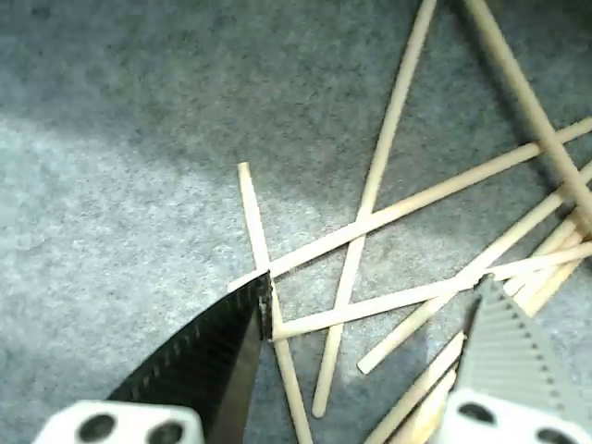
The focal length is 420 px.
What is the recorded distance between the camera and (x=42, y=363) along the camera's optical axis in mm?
163

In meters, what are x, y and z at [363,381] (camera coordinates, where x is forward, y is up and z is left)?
(0.171, -0.065, -0.027)

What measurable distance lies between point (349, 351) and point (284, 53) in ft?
0.391

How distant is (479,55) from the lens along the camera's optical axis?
0.535 feet

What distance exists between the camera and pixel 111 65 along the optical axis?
15.4 cm

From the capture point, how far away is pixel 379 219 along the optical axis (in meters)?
0.163

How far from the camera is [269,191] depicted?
0.163 metres

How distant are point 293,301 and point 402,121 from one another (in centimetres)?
8.3

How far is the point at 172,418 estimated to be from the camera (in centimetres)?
7.4

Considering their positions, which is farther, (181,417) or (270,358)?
(270,358)

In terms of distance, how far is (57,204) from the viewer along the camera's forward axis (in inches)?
6.23

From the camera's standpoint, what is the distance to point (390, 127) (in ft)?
0.528

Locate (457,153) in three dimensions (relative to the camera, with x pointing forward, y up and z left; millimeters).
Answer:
(166, 27, -64)

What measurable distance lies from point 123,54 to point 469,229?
0.149m

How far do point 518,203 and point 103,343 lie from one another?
0.571 feet

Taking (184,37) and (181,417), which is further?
(184,37)

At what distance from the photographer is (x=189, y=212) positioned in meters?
0.161

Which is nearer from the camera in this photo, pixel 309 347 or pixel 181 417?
pixel 181 417

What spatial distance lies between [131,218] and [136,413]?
0.099 metres

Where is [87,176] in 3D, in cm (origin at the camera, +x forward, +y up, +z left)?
(15.8, 1.7, 7.8)
